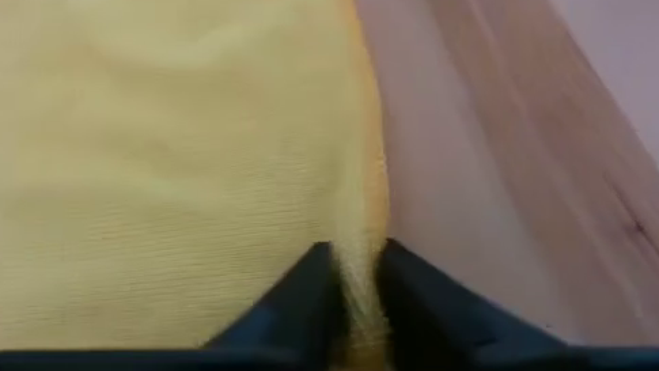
Operator: From where this photo was taken, how far away is point (201, 332) in mm? Roughly is fine.
Robot: 99 mm
Operator: How much distance lies between point (370, 196) and point (356, 207), point to point in mm? Roughly is fine.
Robot: 4 mm
Operator: how far away is point (370, 132) from point (201, 332)
Measure in mm. Roughly is fine.
Robot: 64 mm
